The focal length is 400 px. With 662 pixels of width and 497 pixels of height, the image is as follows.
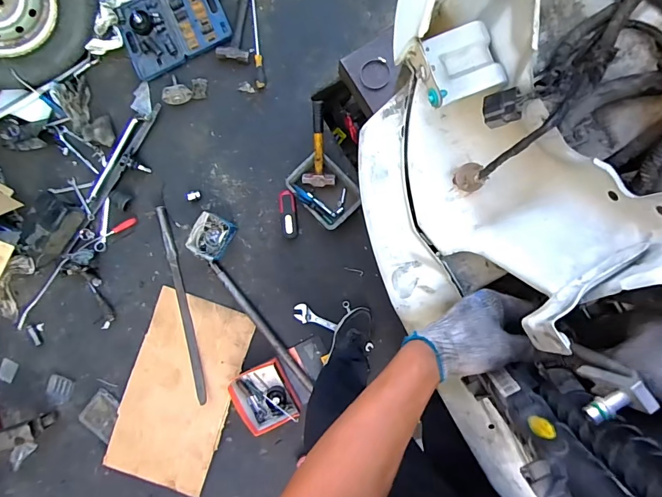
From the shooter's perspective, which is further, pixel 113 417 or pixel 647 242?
pixel 113 417

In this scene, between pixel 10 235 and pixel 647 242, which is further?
pixel 10 235

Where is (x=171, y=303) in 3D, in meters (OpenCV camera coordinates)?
(-0.611, 0.211, 1.485)

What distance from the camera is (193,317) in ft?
4.85

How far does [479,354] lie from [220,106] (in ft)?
4.40

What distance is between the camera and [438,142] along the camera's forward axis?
57.8 centimetres

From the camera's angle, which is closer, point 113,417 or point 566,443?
point 566,443

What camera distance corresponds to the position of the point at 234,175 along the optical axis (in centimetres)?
147.4

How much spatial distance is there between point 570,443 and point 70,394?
1.76 m

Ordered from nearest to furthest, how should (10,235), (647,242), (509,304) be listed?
(647,242)
(509,304)
(10,235)

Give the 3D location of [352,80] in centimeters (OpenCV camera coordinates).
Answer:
(6.1, -50.8, 121.7)

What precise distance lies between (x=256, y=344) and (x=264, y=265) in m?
0.29

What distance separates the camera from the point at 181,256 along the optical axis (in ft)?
4.83

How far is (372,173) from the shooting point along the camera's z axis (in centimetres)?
63.0

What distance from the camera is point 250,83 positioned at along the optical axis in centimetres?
147.1

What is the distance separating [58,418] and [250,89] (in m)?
1.49

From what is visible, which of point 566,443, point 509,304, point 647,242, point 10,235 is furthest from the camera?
point 10,235

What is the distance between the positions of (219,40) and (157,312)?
1.05 meters

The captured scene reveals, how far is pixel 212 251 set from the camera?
4.656 ft

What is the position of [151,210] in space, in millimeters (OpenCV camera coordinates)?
(-683, -145, 1475)

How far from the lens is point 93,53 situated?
1.45m

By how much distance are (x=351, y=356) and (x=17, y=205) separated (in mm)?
1323

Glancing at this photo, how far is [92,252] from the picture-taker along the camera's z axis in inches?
57.00
